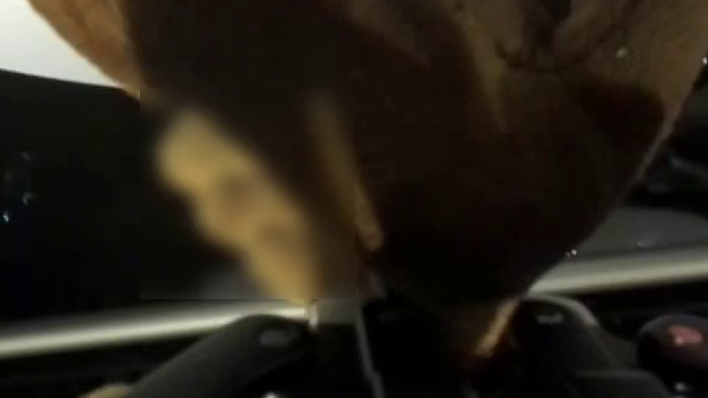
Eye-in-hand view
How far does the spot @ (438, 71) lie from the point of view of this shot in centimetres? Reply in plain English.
The estimated depth of the spot @ (438, 71) from the camera is 12.5 centimetres.
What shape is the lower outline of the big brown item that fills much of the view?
Its lower outline is rounded, curving inward toward the bottom.
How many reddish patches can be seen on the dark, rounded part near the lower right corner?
One reddish patch
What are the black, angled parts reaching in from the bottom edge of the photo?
They are parts of the gripper.
